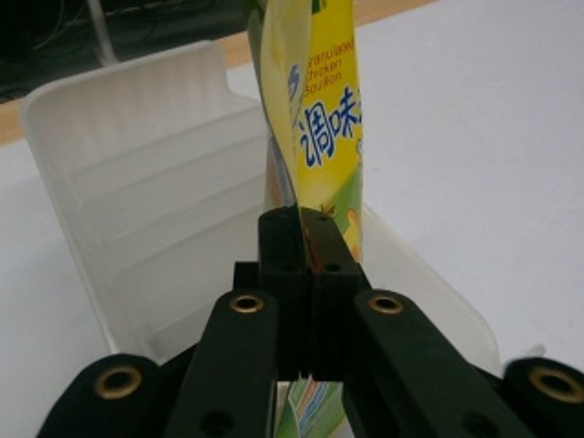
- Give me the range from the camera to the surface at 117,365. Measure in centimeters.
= 5.8
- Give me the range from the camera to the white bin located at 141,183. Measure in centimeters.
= 24.4
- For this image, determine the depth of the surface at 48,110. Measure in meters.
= 0.204
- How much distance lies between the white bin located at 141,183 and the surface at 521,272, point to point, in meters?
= 0.249
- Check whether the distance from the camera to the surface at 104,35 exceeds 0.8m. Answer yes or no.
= Yes.
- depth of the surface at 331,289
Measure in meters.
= 0.082
